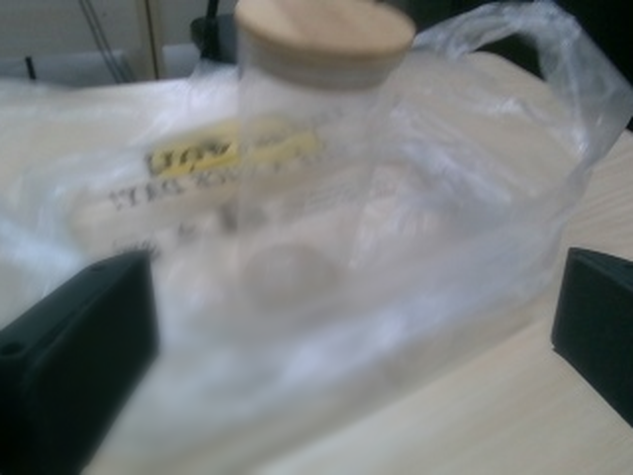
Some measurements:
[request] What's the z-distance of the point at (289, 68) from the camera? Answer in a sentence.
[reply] The camera is 5.9 inches from the point at (289, 68).
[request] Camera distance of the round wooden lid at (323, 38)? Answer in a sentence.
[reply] That's 5.8 inches.
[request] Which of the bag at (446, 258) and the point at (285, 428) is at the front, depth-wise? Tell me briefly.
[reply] The point at (285, 428), it seems.
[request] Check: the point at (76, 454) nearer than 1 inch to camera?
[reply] no
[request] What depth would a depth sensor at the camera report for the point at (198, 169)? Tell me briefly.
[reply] Somewhere near 12.0 inches.
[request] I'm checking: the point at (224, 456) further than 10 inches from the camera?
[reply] no
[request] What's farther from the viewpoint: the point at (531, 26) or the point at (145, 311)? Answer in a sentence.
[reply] The point at (531, 26) is the farther one.
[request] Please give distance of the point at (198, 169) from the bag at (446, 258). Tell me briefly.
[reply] Best guess: 7.2 inches.
